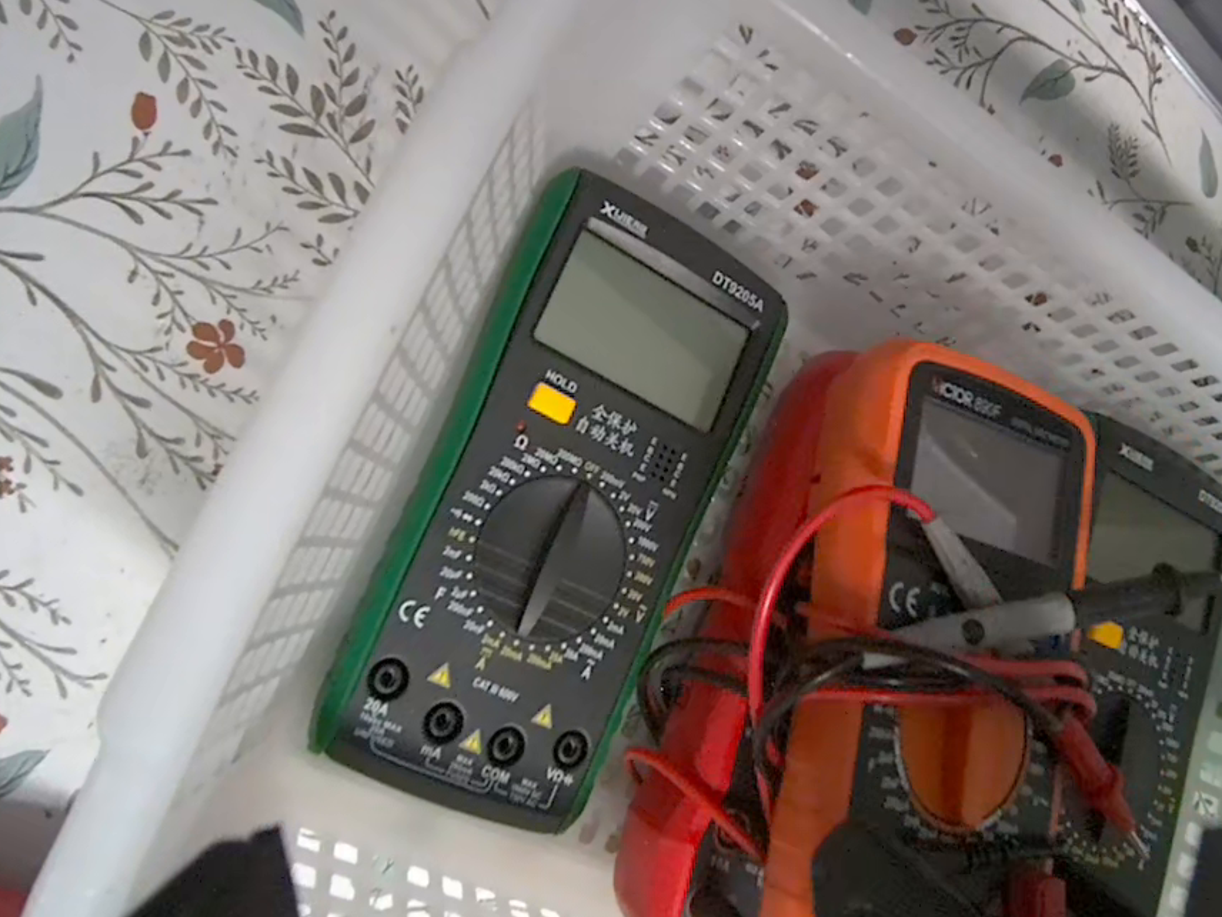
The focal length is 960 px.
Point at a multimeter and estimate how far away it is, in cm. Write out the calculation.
Location: (477, 684)
Edge pixels: (432, 452), (680, 561)
Apparent span = √((680 - 432)² + (561 - 452)²) = 271 px
Actual span ≈ 7.8 cm
Distance = focal length × actual span / apparent span = 960 × 7.8 / 271 = 27.6 cm
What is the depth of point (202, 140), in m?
0.272
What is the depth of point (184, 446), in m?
0.266
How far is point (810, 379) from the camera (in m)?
0.311
